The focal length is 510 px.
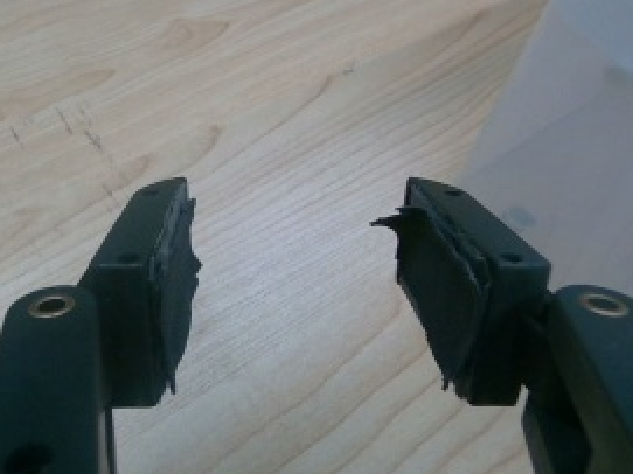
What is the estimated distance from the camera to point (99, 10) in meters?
0.249

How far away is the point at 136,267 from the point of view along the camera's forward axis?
75 millimetres

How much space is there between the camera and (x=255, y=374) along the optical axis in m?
0.158

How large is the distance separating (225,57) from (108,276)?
0.191m

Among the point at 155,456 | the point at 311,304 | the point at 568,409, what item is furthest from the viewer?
the point at 311,304

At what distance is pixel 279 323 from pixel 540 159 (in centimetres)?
9.5

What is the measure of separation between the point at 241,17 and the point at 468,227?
0.214 metres

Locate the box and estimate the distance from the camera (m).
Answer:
(631,120), 0.132 m

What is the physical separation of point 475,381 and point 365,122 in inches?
6.30

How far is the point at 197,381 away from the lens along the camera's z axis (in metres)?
0.154

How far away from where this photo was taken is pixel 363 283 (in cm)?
18.2

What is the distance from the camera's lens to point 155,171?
0.645 feet

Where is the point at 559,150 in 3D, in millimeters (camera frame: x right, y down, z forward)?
(68, -25, 151)

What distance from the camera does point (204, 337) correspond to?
0.162 m

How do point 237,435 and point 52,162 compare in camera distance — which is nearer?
point 237,435

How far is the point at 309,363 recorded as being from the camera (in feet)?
0.532

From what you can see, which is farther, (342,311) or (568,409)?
(342,311)

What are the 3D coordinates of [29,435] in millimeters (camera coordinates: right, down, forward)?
(-30, 21, 50)
